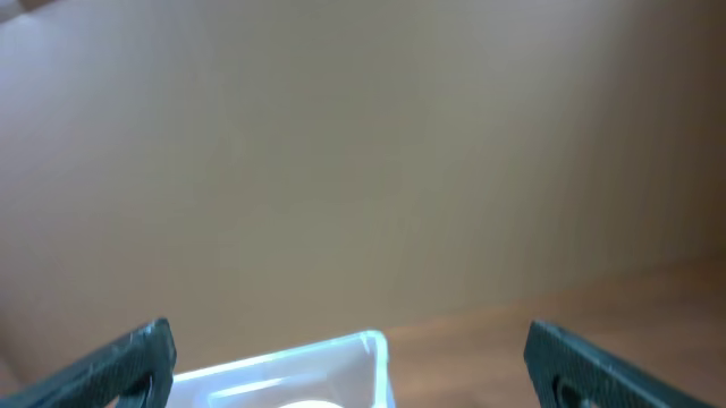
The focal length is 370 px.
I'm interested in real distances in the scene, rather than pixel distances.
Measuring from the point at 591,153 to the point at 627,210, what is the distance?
123mm

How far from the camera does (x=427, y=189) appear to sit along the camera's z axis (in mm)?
641

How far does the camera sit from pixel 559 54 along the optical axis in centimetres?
55.5

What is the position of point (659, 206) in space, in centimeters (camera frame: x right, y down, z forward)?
(50.4, 0.7, 61.2)

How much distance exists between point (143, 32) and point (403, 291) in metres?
0.643

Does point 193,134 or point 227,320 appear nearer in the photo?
point 193,134

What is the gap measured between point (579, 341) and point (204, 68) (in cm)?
66.7

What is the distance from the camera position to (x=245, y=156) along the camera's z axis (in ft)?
2.145

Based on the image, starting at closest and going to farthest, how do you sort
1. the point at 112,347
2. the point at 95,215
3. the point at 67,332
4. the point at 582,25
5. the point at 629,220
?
the point at 112,347 < the point at 582,25 < the point at 629,220 < the point at 95,215 < the point at 67,332

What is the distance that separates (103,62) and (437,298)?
2.398ft

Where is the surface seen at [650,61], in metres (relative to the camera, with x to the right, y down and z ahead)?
(0.436, -0.211, 0.546)

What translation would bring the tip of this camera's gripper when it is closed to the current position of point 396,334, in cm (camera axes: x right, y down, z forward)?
(7.1, 22.1, 61.5)

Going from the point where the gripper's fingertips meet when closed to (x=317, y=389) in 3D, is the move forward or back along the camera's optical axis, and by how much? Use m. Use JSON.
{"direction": "forward", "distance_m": 0.426}

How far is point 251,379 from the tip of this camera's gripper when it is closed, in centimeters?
51.1

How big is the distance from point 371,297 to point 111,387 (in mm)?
669

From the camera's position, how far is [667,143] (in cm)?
57.9

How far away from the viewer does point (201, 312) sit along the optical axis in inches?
30.22

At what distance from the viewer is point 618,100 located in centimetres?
56.7

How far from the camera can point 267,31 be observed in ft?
1.922

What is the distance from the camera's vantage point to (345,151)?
0.634 metres

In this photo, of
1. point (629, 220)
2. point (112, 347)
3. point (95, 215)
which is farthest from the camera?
point (95, 215)

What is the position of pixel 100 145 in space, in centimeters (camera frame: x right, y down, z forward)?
(-47.9, -10.5, 67.4)

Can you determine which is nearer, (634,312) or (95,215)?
(634,312)

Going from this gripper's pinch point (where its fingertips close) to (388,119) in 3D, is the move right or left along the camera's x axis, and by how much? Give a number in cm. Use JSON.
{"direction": "right", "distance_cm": 4.8}

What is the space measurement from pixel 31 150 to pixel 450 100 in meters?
0.779

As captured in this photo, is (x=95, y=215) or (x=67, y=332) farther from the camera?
(x=67, y=332)

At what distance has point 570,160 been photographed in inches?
23.75
